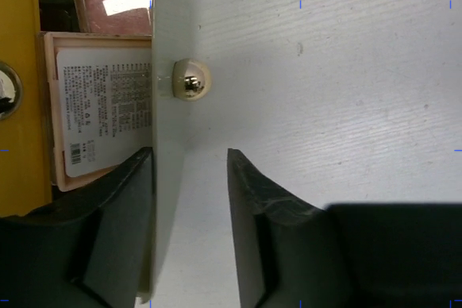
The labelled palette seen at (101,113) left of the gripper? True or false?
true
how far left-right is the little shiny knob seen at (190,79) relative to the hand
My estimate is 0.001 m to the left.
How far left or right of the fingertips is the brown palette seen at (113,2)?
0.049 m to the left to line up with the brown palette seen at (113,2).
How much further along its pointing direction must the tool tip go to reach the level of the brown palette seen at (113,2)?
0.093 m in the pointing direction.
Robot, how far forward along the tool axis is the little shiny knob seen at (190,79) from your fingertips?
About 0.042 m along the axis.
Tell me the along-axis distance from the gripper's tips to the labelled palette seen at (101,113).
0.011 m forward.
